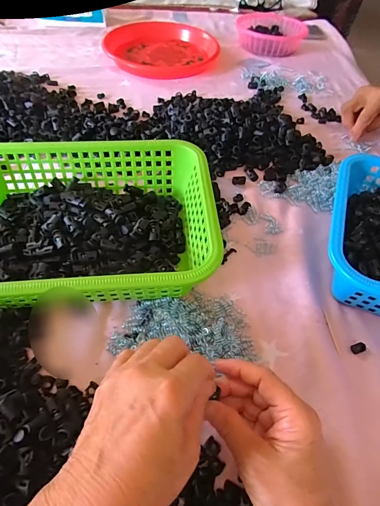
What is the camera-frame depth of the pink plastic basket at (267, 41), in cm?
82.0
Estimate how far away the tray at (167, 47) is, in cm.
75.4
